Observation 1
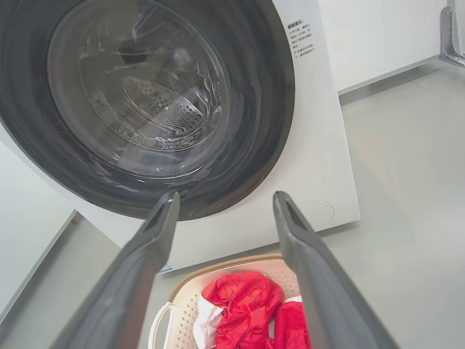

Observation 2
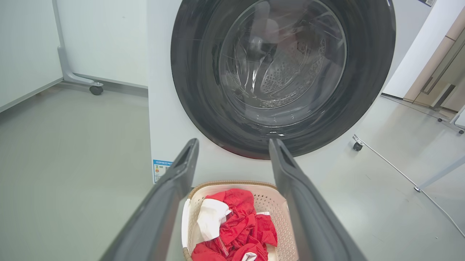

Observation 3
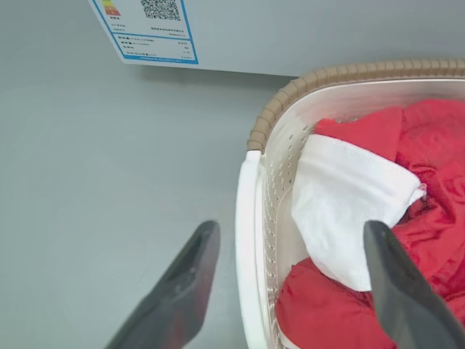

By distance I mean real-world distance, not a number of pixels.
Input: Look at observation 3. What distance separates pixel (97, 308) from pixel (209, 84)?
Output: Roughly 23.4 centimeters.
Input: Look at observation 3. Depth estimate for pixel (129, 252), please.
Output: Roughly 32.5 centimeters.
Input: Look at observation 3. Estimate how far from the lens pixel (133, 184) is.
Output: Roughly 35.0 centimeters.
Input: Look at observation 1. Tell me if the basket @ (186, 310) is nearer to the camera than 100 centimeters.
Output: Yes.
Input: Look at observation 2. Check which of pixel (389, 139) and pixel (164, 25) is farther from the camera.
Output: Pixel (389, 139).
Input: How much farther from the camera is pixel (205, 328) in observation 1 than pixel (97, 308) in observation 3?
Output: 11.5 centimeters.
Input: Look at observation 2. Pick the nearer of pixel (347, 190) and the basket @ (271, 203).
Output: The basket @ (271, 203).
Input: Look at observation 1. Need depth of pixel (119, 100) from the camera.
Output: Roughly 45.7 centimeters.
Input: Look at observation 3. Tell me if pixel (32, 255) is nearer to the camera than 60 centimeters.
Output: Yes.
